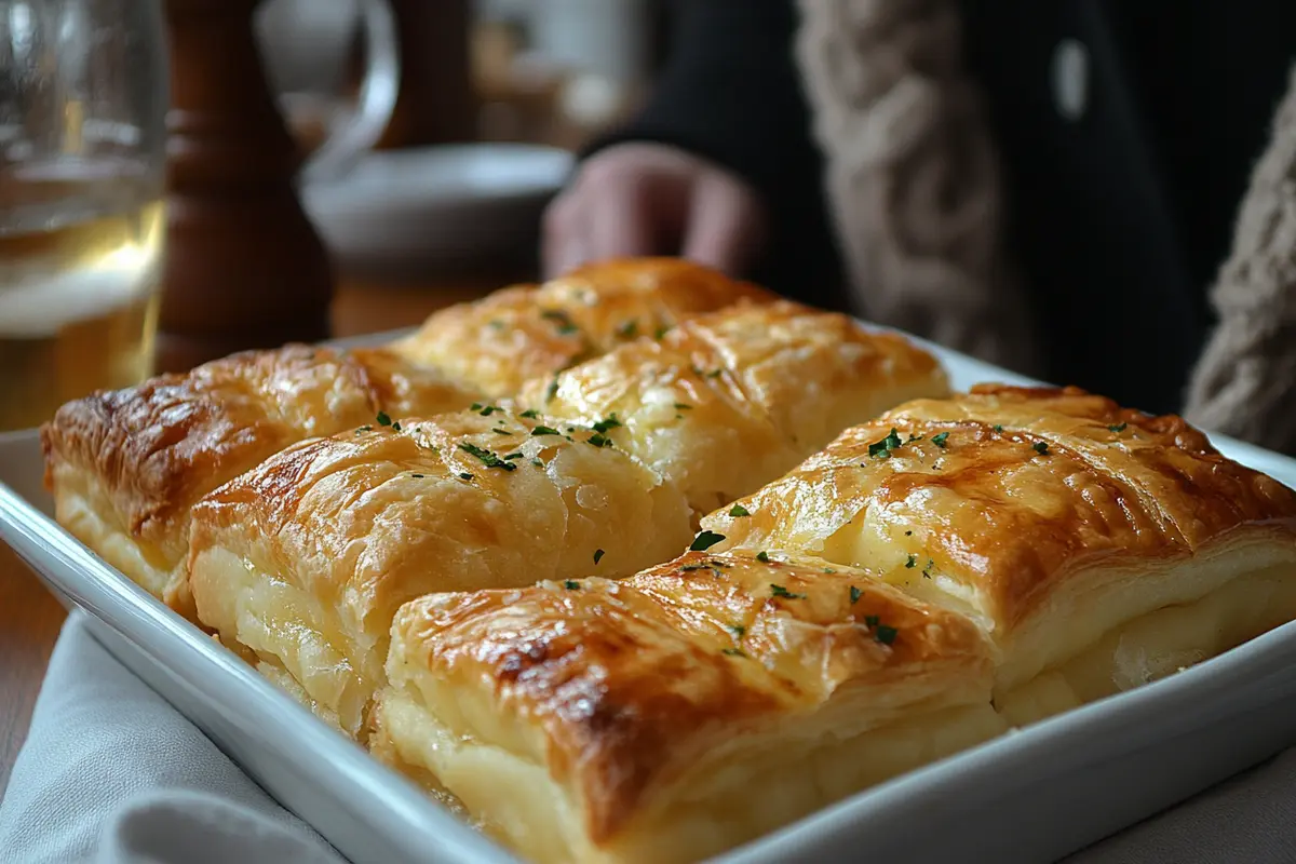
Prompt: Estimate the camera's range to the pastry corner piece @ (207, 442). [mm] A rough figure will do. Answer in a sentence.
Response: Looking through the camera, the pastry corner piece @ (207, 442) is about 408 mm away.

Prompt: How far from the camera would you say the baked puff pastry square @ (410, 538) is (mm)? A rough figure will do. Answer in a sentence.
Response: The baked puff pastry square @ (410, 538) lies at roughly 365 mm from the camera.

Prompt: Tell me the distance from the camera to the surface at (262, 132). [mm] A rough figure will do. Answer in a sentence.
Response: From where the picture was taken, the surface at (262, 132) is about 546 mm away.

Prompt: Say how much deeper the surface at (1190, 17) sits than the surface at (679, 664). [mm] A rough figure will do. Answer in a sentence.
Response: Along the optical axis, the surface at (1190, 17) lies beyond the surface at (679, 664) by 251 mm.

